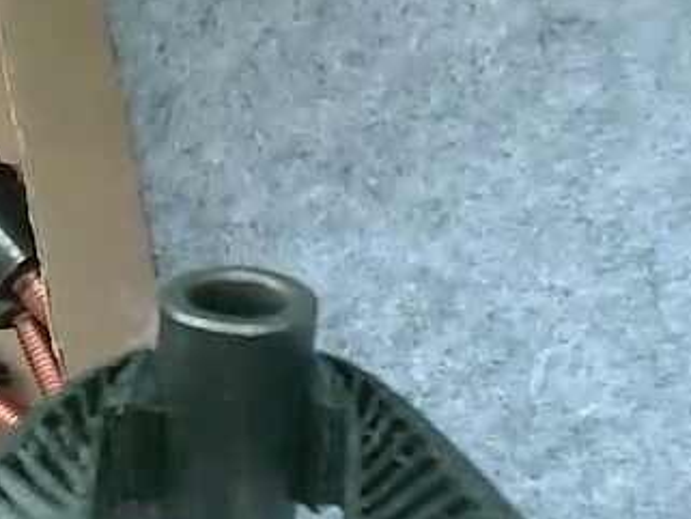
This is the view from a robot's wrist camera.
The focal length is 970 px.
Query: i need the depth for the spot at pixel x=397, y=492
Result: 10.1 centimeters
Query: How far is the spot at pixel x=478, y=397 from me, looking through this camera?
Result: 20.6 centimeters
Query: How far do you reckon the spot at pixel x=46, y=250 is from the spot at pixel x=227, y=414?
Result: 9.5 centimeters
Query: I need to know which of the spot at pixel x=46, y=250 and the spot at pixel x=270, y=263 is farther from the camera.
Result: The spot at pixel x=270, y=263
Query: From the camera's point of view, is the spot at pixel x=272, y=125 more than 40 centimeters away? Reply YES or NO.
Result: NO
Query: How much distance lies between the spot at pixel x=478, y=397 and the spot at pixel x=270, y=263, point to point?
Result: 5.5 centimeters
